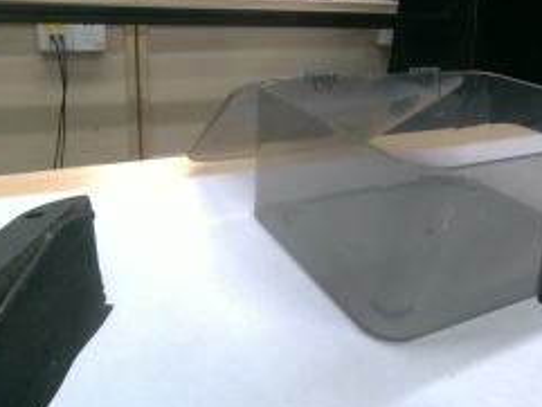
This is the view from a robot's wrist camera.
> I'd like to know the distance between point column 493, row 95 and point column 284, row 279. I need it in metres. Reply in plain English.
About 0.258 m, straight-line.
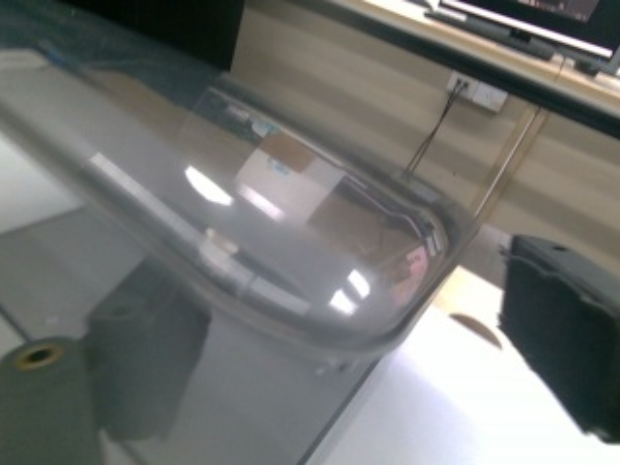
> I'd like to know the distance between point column 469, row 92 and point column 609, row 402. I need it in metres. Reply in plain English.
About 1.293 m, straight-line.
